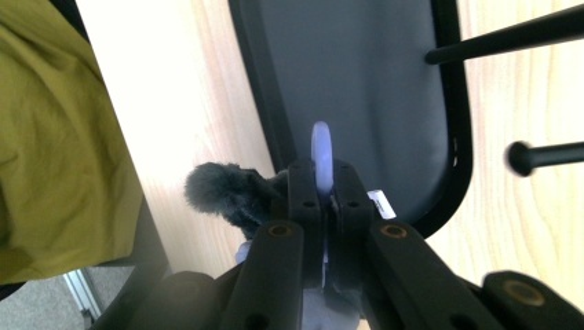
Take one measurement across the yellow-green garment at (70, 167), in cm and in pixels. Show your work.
Actual size ≈ 30.5 cm
Edges: (70, 26), (70, 268)
Size in the image = 268 - 26 = 242 px
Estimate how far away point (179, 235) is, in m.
0.300
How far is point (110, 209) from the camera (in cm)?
35.2
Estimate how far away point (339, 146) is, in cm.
26.3
